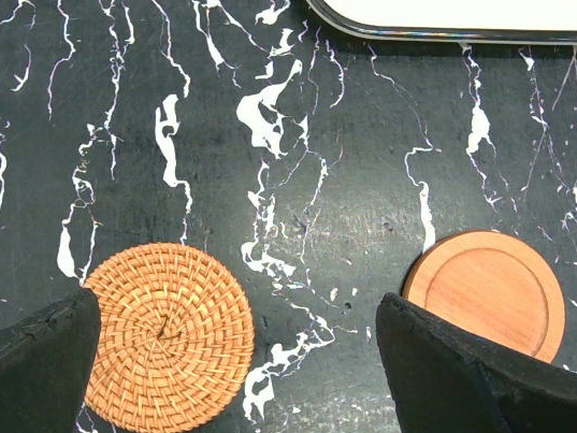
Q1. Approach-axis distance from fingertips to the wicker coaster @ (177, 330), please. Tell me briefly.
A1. Approx. 0.039 m.

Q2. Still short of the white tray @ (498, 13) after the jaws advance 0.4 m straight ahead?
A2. No

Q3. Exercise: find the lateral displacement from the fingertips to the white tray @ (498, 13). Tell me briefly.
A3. Best guess: 0.147 m to the right.

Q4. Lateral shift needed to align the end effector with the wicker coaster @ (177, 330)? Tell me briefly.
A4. Should be 0.032 m to the left.

